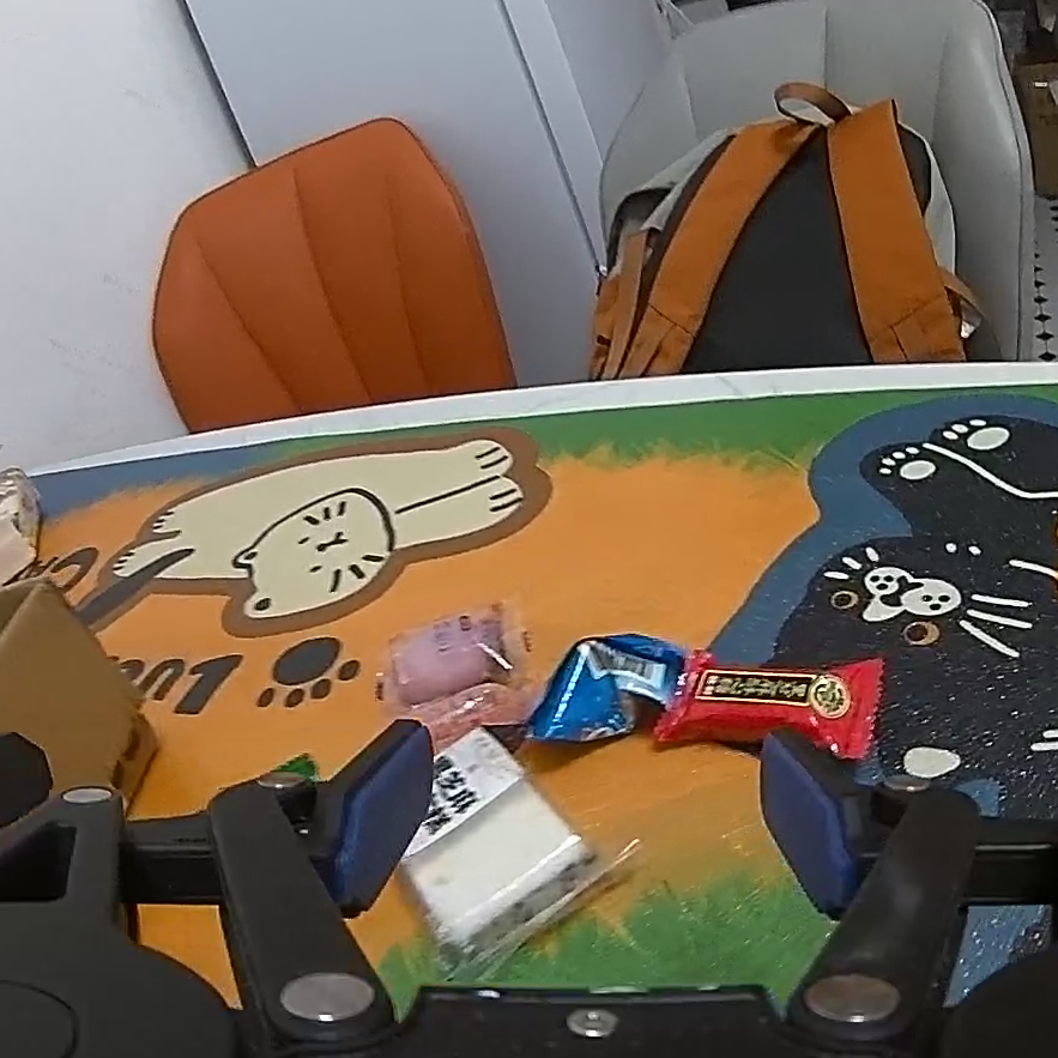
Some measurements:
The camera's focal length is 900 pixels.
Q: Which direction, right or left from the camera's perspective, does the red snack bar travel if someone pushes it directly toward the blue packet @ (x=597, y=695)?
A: left
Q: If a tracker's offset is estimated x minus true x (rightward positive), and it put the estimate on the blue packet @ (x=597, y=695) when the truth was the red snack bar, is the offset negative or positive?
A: negative
